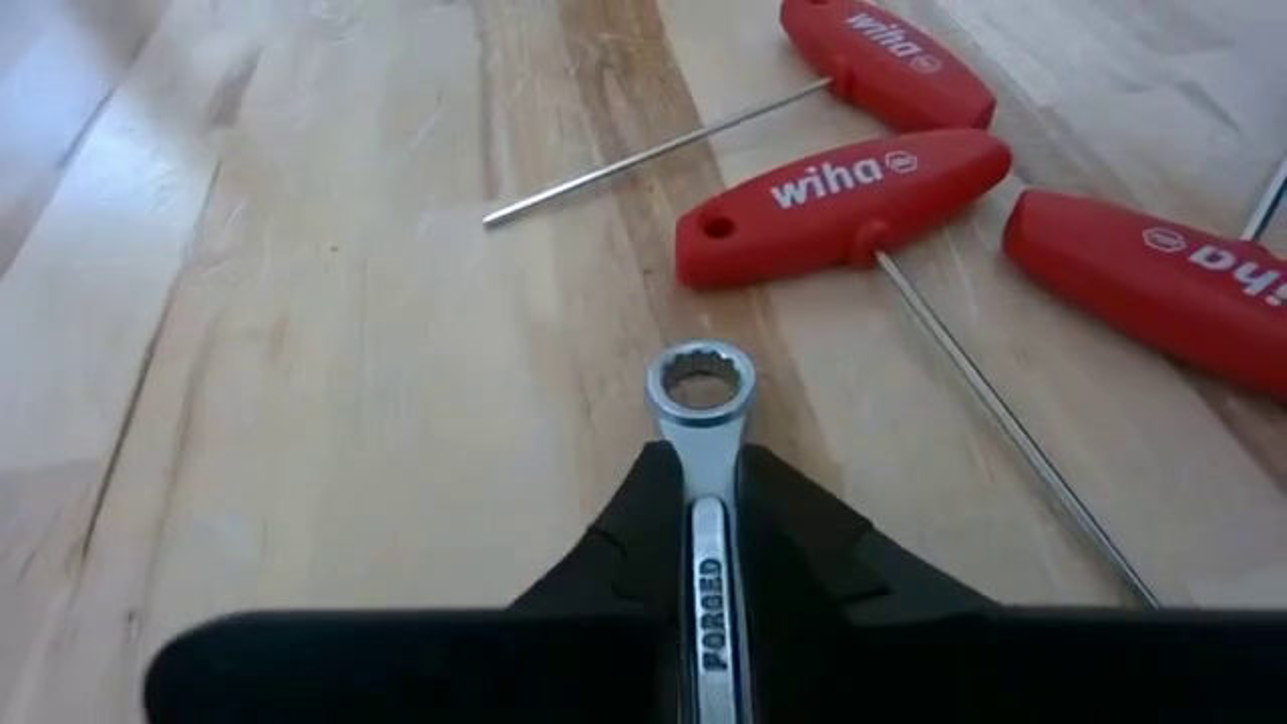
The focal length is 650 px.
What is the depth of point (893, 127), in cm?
17.0
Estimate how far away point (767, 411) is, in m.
0.125
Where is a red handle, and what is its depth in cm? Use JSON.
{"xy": [1187, 288], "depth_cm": 11.3}
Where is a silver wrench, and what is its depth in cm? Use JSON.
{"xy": [698, 431], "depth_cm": 11.1}
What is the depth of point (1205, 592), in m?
0.099
